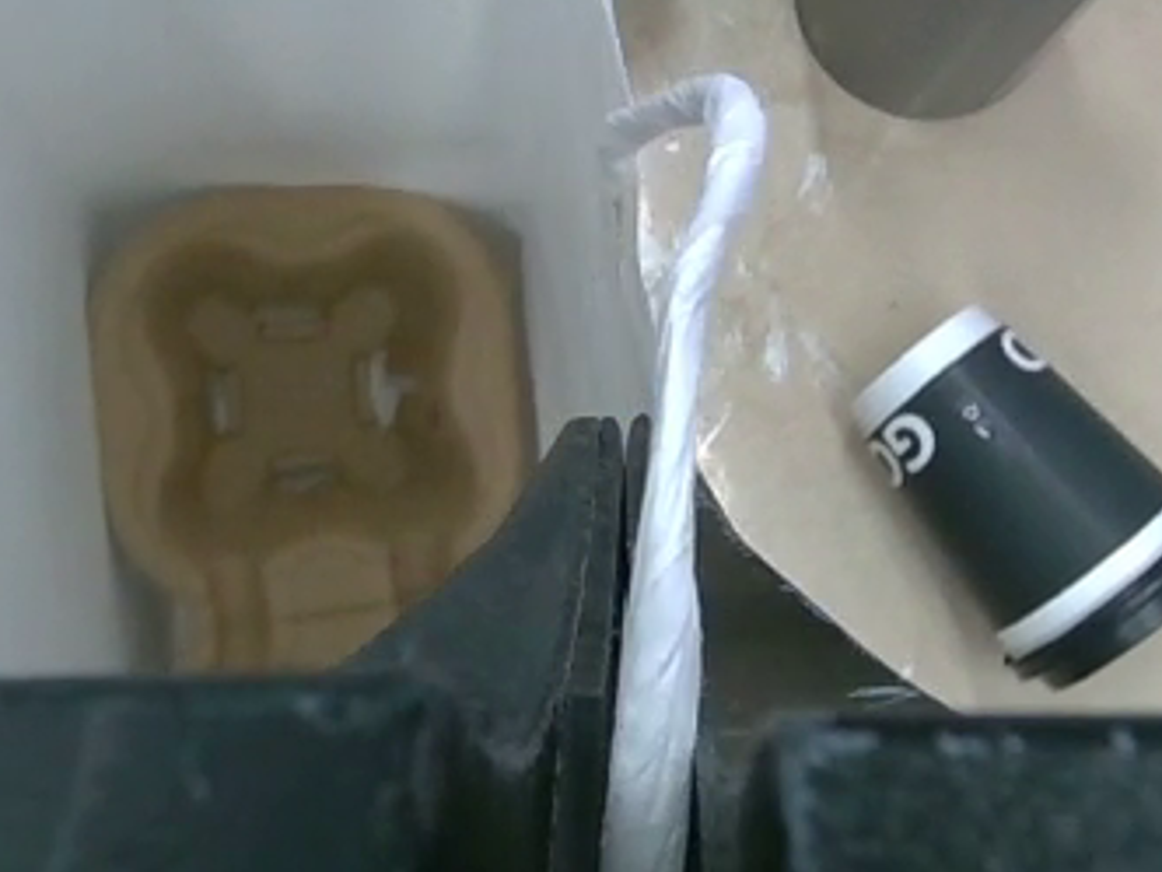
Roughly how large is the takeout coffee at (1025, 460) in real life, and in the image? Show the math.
True size: about 12.0 cm
Edge pixels: (939, 330), (1145, 639)
Size in pixels = sqrt((1145 - 939)^2 + (639 - 330)^2) = 371 px
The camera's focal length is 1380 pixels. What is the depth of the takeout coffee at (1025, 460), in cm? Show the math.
Distance = focal length * true size / size in pixels = 1380 * 12.0 / 371 = 44.6 cm
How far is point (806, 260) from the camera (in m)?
0.543
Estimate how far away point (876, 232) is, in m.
0.546
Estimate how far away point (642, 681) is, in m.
0.081
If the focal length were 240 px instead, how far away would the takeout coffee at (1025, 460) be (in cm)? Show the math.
Distance = focal length * true size / size in pixels = 240 * 12.0 / 371 = 7.8 cm
